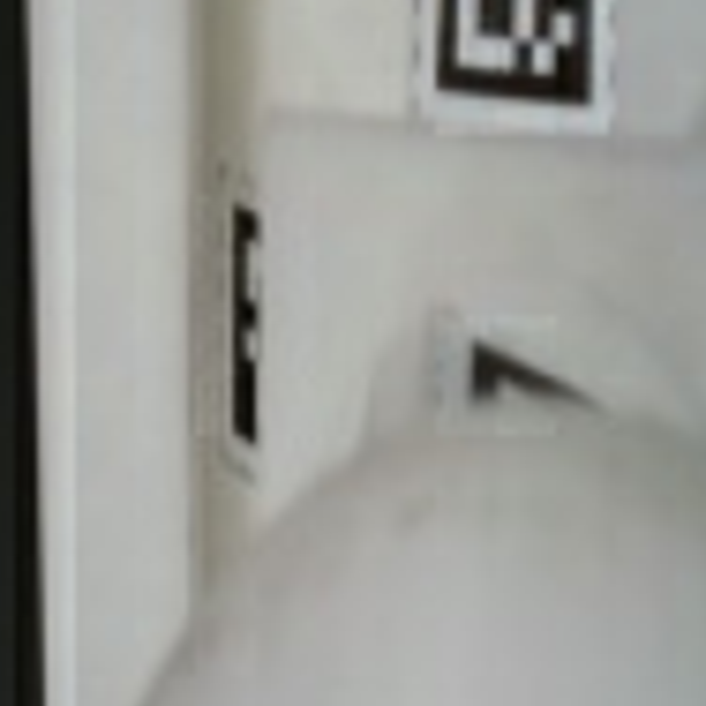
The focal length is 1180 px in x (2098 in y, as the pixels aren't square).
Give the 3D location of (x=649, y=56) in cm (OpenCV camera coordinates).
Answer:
(4.1, -2.3, 16.4)

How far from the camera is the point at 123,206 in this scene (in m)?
0.153

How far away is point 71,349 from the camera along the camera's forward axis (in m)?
0.157

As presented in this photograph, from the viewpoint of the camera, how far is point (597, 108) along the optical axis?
0.165 m

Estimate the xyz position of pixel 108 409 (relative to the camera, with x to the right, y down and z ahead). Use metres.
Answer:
(-0.033, 0.004, 0.158)

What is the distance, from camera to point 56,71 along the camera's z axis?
0.150 metres

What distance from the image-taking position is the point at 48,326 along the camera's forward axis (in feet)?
0.512

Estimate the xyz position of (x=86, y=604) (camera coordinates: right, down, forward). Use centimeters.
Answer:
(-3.7, 2.0, 16.4)

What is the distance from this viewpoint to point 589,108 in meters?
0.165

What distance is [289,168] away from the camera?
5.24 inches

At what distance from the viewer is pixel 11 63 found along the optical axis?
0.593ft

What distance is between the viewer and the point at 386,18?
6.58 inches
